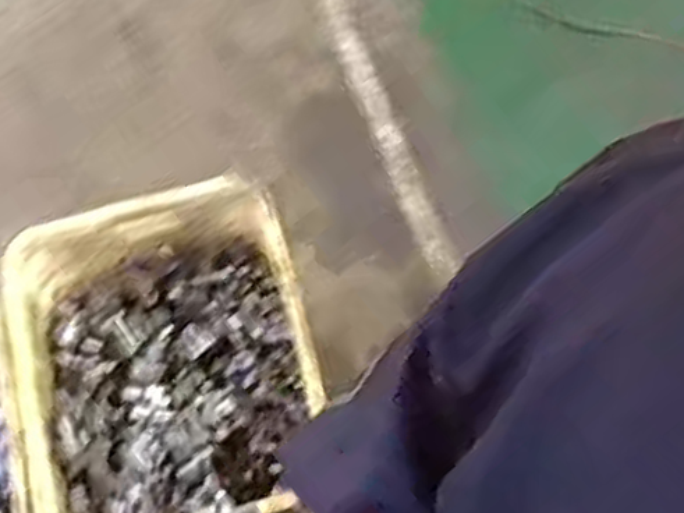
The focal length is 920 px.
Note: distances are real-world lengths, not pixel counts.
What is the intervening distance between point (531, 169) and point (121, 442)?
3.268ft

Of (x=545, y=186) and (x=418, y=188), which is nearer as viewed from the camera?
(x=418, y=188)

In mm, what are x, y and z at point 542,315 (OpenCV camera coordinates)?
(55, 16, 260)

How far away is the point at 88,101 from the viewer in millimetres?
1847

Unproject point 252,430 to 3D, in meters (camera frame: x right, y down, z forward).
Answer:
(-0.108, 0.210, 1.119)

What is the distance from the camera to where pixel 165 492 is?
107.7cm

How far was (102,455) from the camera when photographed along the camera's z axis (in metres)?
1.102

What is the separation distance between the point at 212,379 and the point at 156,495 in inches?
6.48

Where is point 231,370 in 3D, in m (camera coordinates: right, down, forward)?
(-0.141, 0.145, 1.177)

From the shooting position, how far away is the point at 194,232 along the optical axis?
4.188 feet

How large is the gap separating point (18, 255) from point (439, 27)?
37.13 inches

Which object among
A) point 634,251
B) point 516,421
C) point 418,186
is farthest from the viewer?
point 418,186

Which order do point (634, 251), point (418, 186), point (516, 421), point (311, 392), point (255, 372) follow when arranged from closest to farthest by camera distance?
point (634, 251) → point (516, 421) → point (311, 392) → point (255, 372) → point (418, 186)

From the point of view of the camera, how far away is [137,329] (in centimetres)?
119.9

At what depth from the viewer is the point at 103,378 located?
45.65 inches

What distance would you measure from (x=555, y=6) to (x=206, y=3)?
691 mm

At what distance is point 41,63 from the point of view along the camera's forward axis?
1.802 meters

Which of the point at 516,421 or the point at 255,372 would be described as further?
the point at 255,372

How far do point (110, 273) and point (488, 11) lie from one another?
0.849 m

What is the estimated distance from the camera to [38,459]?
40.15 inches

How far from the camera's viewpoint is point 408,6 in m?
1.758

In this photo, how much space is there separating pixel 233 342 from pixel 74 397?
0.699ft

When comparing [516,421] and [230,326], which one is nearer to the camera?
[516,421]
